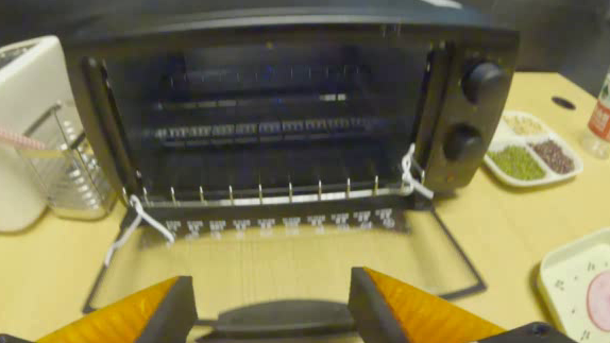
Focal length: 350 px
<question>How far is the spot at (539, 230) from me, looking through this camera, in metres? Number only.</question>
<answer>0.281</answer>
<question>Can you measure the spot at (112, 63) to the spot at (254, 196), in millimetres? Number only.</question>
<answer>176</answer>
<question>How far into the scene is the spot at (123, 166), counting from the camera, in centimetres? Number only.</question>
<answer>25.5</answer>
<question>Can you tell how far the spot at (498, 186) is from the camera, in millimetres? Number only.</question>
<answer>337</answer>
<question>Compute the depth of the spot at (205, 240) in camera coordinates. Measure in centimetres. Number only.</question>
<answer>28.3</answer>
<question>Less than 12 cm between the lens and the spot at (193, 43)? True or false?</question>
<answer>False</answer>
